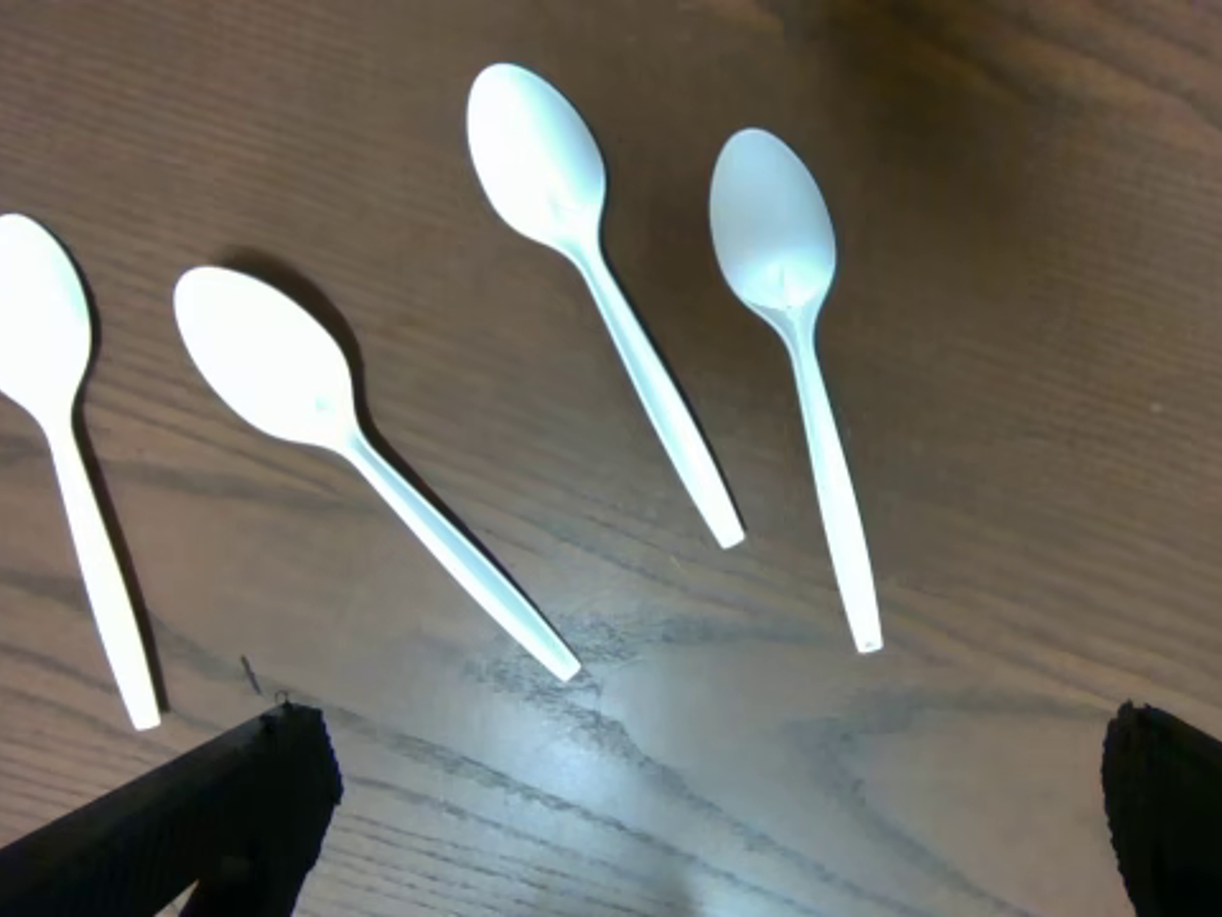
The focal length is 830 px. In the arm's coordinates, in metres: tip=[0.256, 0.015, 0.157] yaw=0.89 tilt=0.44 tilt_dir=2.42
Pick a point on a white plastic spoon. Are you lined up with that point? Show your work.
White plastic spoon: at (263, 352)
Going straight down, the gripper lands at: (694, 560)
Error right in the image ≈ -0.134 m
Error up in the image ≈ 0.064 m
Image right, in the arm's axes = (cos(yaw), sin(yaw)) = (cos(0.89), sin(0.89)) = (0.629, 0.777)
Image up, in the arm's axes = (-sin(yaw), cos(yaw)) = (-0.777, 0.629)
Move = error right × image right + error up × image up = -0.134 × (0.629, 0.777) + 0.064 × (-0.777, 0.629) = (-0.134, -0.064) m
Goal = tip + move = (0.256, 0.015) + (-0.134, -0.064) = (0.122, -0.049) m
Distance to move = √((-0.134)² + (-0.064)²) = 0.148 m
Lined up (within 0.02 m)? 0.148 ≥ 0.02, so no
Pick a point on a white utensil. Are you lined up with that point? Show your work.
White utensil: at (540, 174)
Going straight down, the gripper lands at: (694, 560)
Error right in the image ≈ -0.049 m
Error up in the image ≈ 0.120 m
Image right, in the arm's axes = (cos(yaw), sin(yaw)) = (cos(0.89), sin(0.89)) = (0.629, 0.777)
Image up, in the arm's axes = (-sin(yaw), cos(yaw)) = (-0.777, 0.629)
Move = error right × image right + error up × image up = -0.049 × (0.629, 0.777) + 0.120 × (-0.777, 0.629) = (-0.124, 0.037) m
Goal = tip + move = (0.256, 0.015) + (-0.124, 0.037) = (0.132, 0.052) m
Distance to move = √((-0.124)² + 0.037²) = 0.129 m
Lined up (within 0.02 m)? 0.129 ≥ 0.02, so no
